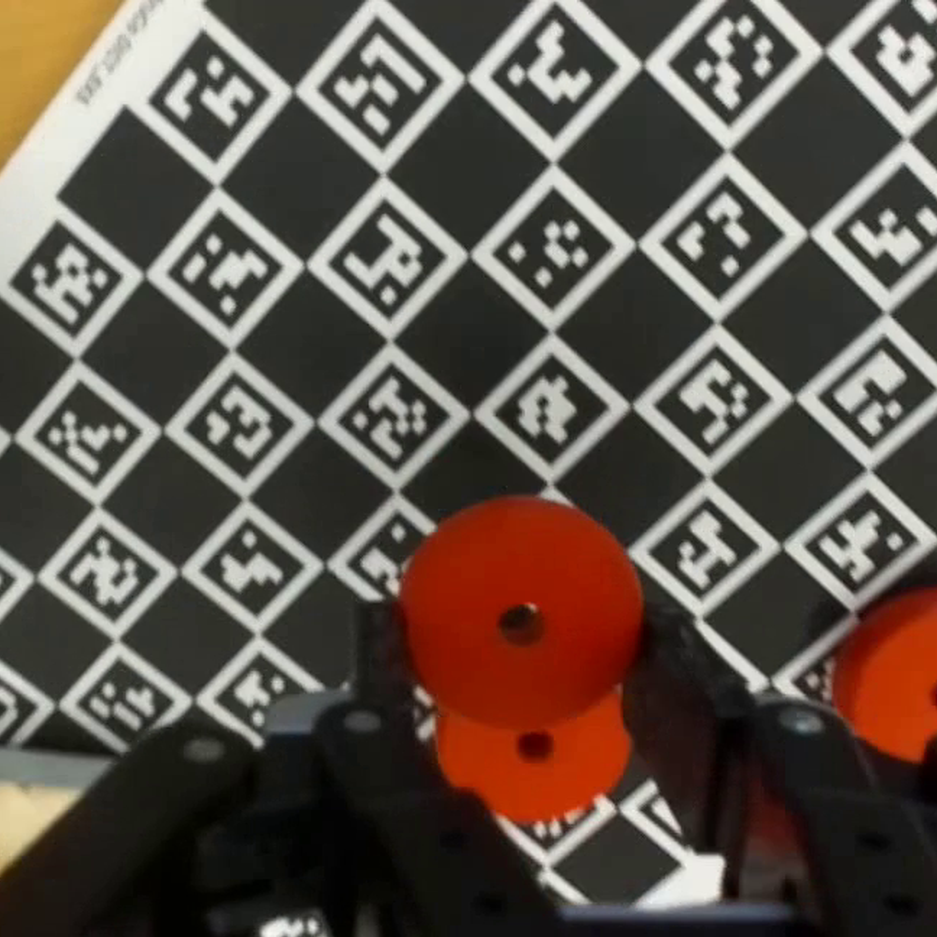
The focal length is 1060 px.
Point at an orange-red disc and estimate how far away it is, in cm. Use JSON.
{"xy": [512, 570], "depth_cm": 16.2}
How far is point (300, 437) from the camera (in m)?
0.19
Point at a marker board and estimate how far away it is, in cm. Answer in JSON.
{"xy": [469, 339], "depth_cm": 18.7}
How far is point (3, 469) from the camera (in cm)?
20.0
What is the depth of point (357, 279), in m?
0.18
